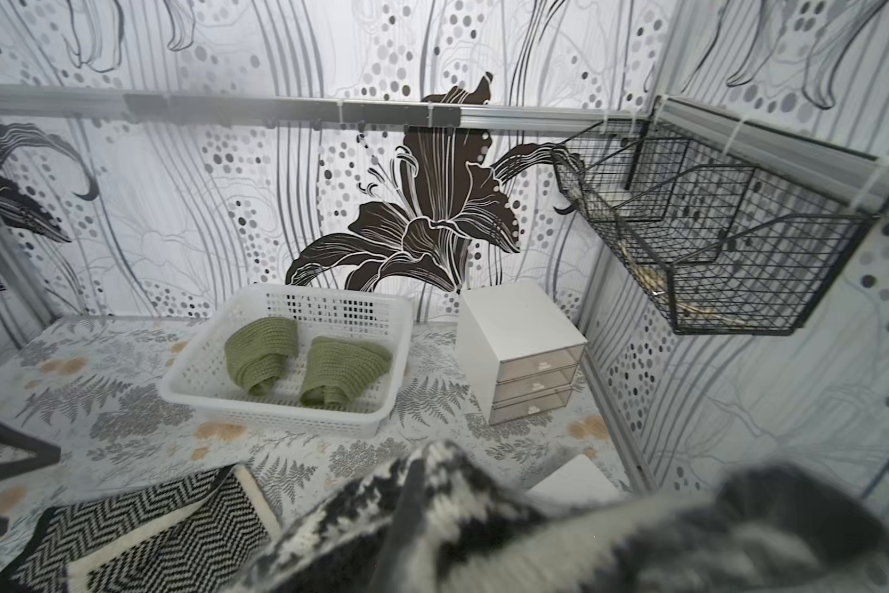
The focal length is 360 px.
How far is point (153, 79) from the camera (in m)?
0.583
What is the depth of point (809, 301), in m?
0.333
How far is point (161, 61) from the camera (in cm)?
57.0
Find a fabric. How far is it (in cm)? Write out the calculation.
Pixel: (260, 347)
Edges: (239, 329), (286, 370)
Apparent size = √((286 - 239)² + (370 - 329)²) = 62 px
True size ≈ 10.9 cm
Distance from the camera = focal length × true size / apparent size = 360 × 10.9 / 62 = 63.3 cm
